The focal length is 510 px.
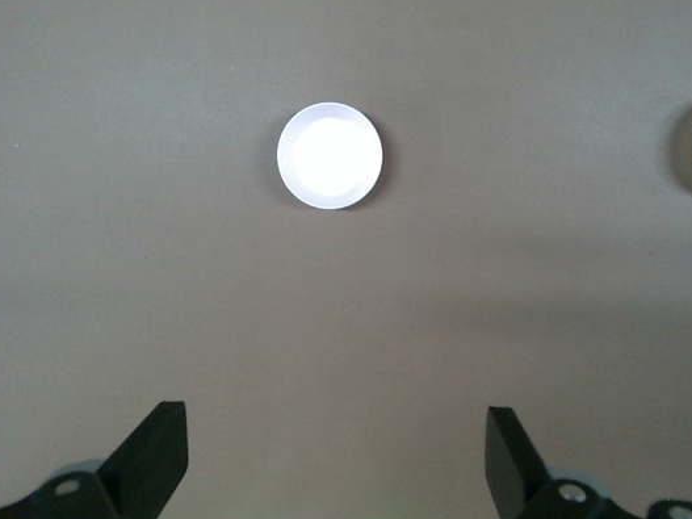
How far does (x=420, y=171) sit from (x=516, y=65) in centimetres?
16.7

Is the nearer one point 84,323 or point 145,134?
point 145,134

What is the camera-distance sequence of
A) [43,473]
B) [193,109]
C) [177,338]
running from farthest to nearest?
[43,473]
[177,338]
[193,109]

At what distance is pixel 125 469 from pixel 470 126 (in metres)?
0.56

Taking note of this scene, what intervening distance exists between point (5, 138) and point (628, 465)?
0.89 meters

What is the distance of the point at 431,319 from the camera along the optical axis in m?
0.64

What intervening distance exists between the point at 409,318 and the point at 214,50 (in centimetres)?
40.0

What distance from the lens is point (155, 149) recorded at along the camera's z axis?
24.58 inches

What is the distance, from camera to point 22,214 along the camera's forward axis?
25.50 inches

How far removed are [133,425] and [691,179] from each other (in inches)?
30.28

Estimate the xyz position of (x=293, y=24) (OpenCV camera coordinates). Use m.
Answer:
(-0.061, -0.276, 0.590)

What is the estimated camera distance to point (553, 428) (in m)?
0.65

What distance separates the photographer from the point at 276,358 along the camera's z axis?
2.160ft

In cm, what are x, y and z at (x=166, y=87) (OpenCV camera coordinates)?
(-21.5, -20.6, 61.1)

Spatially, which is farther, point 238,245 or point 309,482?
point 309,482

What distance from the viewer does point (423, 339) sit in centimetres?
64.1

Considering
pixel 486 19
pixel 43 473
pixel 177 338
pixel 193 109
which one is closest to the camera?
pixel 486 19

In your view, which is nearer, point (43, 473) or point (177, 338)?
point (177, 338)

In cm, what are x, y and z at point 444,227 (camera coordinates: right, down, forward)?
(12.1, -3.9, 61.8)

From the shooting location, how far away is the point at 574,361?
0.63 metres

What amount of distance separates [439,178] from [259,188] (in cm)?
21.9

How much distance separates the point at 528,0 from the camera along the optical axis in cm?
56.9

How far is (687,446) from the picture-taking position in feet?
2.10
